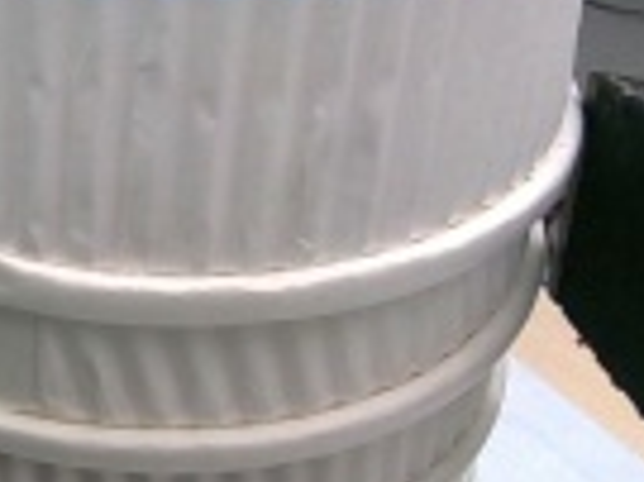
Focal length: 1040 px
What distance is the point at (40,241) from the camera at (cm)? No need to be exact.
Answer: Close to 6 cm.
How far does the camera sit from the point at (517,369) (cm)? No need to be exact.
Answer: Looks like 50 cm.
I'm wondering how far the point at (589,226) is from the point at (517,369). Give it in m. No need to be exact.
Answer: Best guess: 0.40 m.
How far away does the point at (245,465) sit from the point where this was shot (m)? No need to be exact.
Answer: Somewhere near 0.07 m.
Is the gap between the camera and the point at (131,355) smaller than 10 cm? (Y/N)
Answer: Y.
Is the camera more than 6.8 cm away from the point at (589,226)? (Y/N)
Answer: Y.
